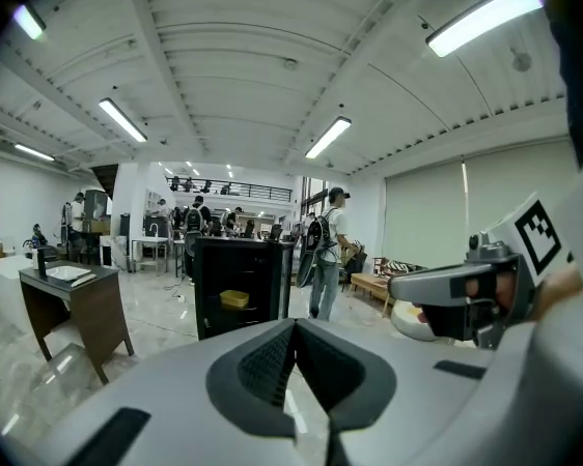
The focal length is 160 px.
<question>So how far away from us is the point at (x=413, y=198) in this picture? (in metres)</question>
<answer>2.67 metres</answer>
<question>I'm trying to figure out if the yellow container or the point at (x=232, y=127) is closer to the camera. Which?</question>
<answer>The yellow container</answer>
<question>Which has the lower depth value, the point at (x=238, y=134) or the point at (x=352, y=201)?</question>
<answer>The point at (x=238, y=134)</answer>
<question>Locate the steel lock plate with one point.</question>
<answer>I can't answer that: there isn't a steel lock plate in the photo.</answer>
